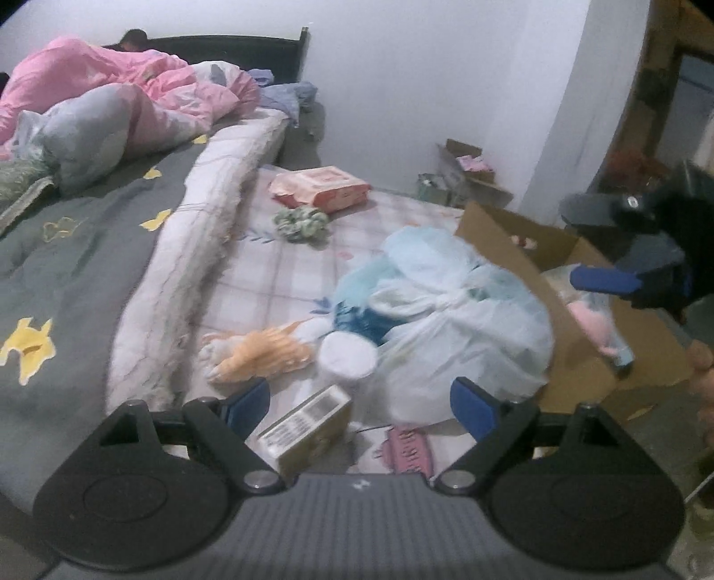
Input: Distance of the rolled white quilt near column 197, row 250 from the lens? No need to be exact.
Output: ~33 centimetres.
Input: the depth at the orange plush near column 259, row 353? No need to be exact.
Output: ~26 centimetres.
Input: how far away is the spot at column 520, row 395 from the camera in this shot
No need to be exact.
Output: ~29 centimetres.
Input: farther from camera: the spot at column 633, row 299 or the pink wipes pack near column 321, row 188?
Output: The pink wipes pack near column 321, row 188.
Input: Work out whether the pink soft toy near column 596, row 324 or the small printed carton near column 304, row 428 is the more distant one.
Output: The pink soft toy.
Input: Camera-to-open cardboard box near column 576, row 348 range? No need to be exact.
Output: ~27 centimetres.
